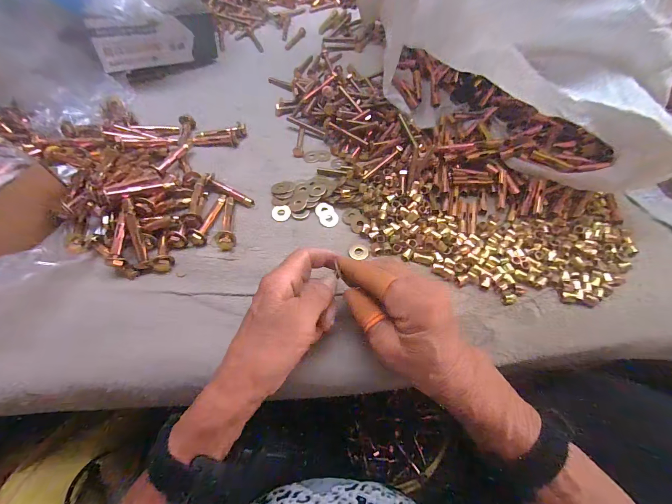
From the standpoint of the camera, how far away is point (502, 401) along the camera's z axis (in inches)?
8.35

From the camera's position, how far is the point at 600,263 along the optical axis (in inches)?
11.58

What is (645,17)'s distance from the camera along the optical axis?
0.264 metres

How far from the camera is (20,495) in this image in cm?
31.4

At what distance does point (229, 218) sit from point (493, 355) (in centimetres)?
29.4

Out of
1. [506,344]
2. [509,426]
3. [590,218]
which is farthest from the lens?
[590,218]

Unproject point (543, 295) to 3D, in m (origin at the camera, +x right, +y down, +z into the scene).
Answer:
(0.202, 0.042, 0.286)

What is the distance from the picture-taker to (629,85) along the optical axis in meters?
0.287

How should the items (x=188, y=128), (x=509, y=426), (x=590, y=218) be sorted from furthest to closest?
(x=188, y=128) > (x=590, y=218) > (x=509, y=426)

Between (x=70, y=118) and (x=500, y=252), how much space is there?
1.641 ft

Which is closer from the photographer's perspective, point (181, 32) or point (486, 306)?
point (486, 306)

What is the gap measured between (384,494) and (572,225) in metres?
0.330

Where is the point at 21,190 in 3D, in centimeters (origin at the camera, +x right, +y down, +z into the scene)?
(-28.6, -5.6, 26.6)

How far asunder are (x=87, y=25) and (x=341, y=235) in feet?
1.318

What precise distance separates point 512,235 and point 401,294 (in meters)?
0.190

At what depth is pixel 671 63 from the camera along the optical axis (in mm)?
279

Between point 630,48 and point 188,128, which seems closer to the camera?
point 630,48

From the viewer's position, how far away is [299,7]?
0.562m

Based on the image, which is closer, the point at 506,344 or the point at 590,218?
the point at 506,344

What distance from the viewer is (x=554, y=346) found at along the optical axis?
0.896 ft

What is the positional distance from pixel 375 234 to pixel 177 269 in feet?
0.662

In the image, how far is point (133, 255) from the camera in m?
0.280

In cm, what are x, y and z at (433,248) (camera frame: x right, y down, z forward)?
(10.1, -0.3, 30.2)
